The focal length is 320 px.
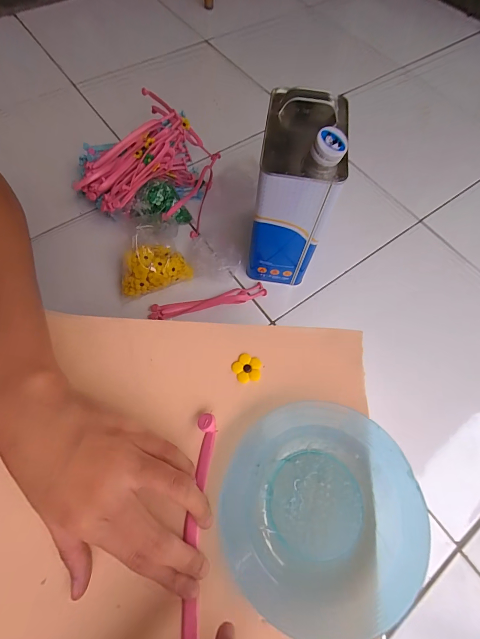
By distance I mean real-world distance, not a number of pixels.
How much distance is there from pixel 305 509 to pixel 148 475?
0.368 ft

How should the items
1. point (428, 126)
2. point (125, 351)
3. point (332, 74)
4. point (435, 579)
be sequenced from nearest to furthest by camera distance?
point (125, 351) < point (435, 579) < point (428, 126) < point (332, 74)

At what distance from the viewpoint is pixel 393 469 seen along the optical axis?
222 mm

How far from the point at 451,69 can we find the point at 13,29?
46.54 inches

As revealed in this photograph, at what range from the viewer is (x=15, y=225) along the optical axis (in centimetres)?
25.1

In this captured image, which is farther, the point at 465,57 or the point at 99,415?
the point at 465,57

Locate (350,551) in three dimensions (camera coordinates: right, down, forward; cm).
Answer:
(7.2, 15.2, 21.3)

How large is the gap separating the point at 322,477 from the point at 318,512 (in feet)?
0.071

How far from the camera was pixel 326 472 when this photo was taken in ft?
0.762

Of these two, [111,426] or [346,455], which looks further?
[346,455]

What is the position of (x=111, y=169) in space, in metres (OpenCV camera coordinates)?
(-0.230, -0.269, 0.561)

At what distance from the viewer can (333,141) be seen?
347mm

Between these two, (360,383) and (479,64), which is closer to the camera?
(360,383)

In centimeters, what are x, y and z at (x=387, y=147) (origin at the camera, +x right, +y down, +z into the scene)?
(42.1, -49.6, 89.9)

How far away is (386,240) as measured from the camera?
0.620 m

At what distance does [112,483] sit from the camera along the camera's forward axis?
18.7 cm

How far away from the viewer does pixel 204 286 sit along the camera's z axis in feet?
1.901

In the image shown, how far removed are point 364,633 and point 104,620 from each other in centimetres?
15.3

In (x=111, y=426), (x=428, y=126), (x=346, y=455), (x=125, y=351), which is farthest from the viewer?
(x=428, y=126)

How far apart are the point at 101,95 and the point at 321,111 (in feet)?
2.898

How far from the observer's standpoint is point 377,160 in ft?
3.027

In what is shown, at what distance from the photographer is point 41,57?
2.594ft

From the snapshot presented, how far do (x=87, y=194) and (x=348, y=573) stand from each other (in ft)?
2.026
